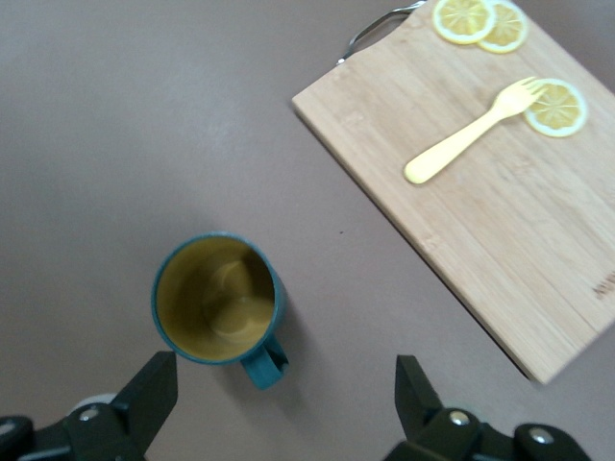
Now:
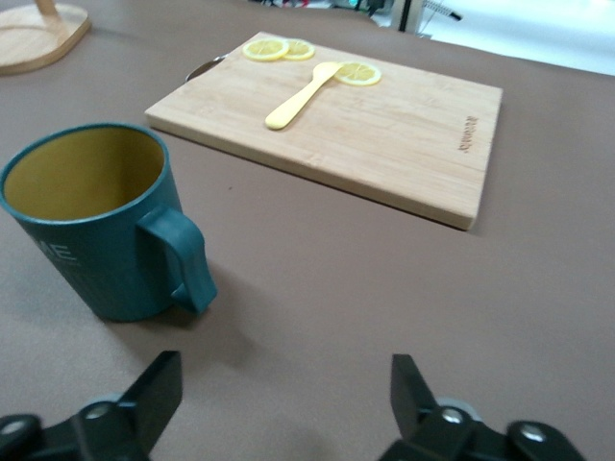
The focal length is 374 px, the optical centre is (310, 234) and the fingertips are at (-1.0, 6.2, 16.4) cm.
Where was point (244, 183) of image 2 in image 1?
[357, 232]
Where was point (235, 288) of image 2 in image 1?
[307, 345]
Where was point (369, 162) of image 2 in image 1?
[482, 269]
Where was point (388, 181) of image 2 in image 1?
[486, 303]
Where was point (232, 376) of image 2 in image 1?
[279, 414]
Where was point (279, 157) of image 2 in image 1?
[398, 223]
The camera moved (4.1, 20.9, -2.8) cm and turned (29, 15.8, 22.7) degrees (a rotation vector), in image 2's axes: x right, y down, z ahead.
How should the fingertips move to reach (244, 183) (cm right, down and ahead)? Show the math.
Match in image 1: (357, 232)
Lens distortion: small
Without the rotation = (357, 232) rotated by (-29, -15.8, -22.7) degrees = (290, 435)
Parallax in y = 435 - 183 = 252 px
Pixels from centre = 435 - 234 = 201 px
Depth = (focal length * move down - pixels from centre * move ahead) / parallax = (374 * 20.9 - 201 * (-2.8)) / 252 = (7816.6 - (-562.8)) / 252 = 8379.4 / 252 = 33.3 cm
Right of the camera = (x - centre x) * depth / focal length = (244 - 310) * 33.3 / 374 = -5.9 cm
Down from the camera = (y - centre y) * depth / focal length = (183 - 234) * 33.3 / 374 = -4.5 cm
From the fingertips = (right, down, depth) - fingertips = (-5.9, -4.5, 33.3) - (-1.0, 6.2, 16.4) = (-4.9, -10.7, 16.9) cm
Between the fingers? no
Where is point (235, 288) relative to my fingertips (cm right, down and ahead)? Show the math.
Match in image 1: (307, 345)
Lens distortion: small
Without the rotation = (307, 345) rotated by (-29, -15.8, -22.7) degrees = (291, 631)
Parallax in y = 631 - 288 = 343 px
Pixels from centre = 631 - 234 = 397 px
Depth = (focal length * move down - pixels from centre * move ahead) / parallax = (374 * 20.9 - 397 * (-2.8)) / 343 = (7816.6 - (-1111.6)) / 343 = 8928.2 / 343 = 26.0 cm
Right of the camera = (x - centre x) * depth / focal length = (235 - 310) * 26.0 / 374 = -5.2 cm
Down from the camera = (y - centre y) * depth / focal length = (288 - 234) * 26.0 / 374 = 3.8 cm
From the fingertips = (right, down, depth) - fingertips = (-5.2, 3.8, 26.0) - (-1.0, 6.2, 16.4) = (-4.2, -2.4, 9.6) cm
Between the fingers? no
